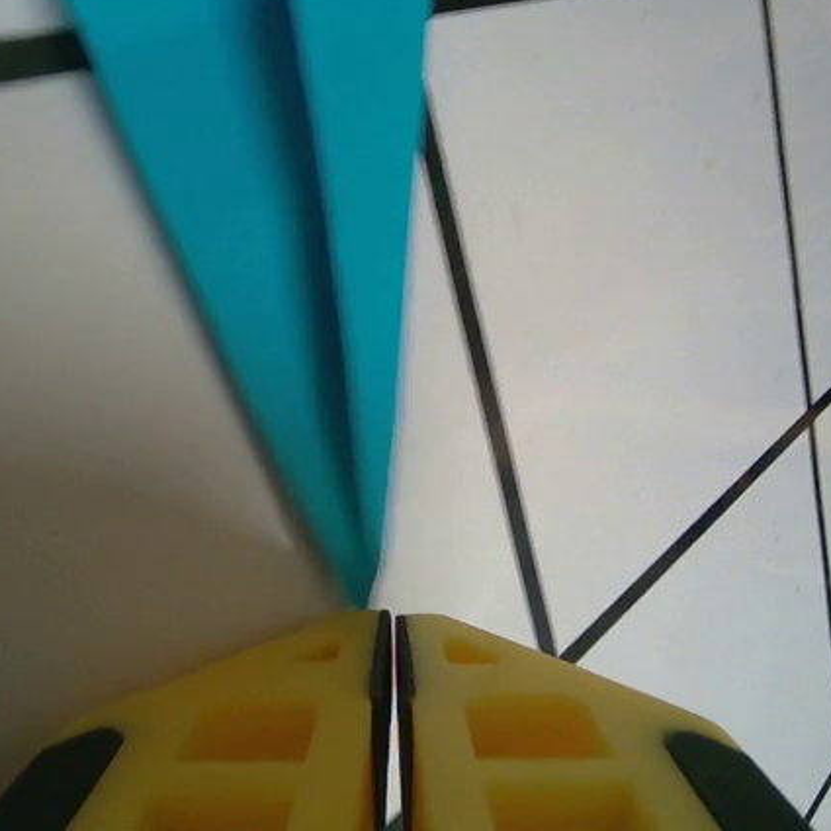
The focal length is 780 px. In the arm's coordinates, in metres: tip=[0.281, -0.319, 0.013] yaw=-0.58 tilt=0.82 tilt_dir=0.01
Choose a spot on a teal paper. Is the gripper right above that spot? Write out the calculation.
Teal paper: pixel (251, 24)
Going straight down, the gripper lands at: (368, 635)
Gap right in the picture ~ -0.018 m
Gap up in the picture ~ 0.071 m
Picture right, in the arm's axes = (cos(yaw), sin(yaw)) = (cos(-0.58), sin(-0.58)) = (0.836, -0.548)
Picture up, in the arm's axes = (-sin(yaw), cos(yaw)) = (0.548, 0.836)
Move = gap right * picture right + gap up * picture up = -0.018 * (0.836, -0.548) + 0.071 * (0.548, 0.836) = (0.024, 0.069) m
New position = tip + move = (0.281, -0.319) + (0.024, 0.069) = (0.305, -0.250) m
Distance to move = sqrt(0.024**2 + 0.069**2) = 0.073 m
Lined up (within 0.02 m)? 0.073 >= 0.02, so no
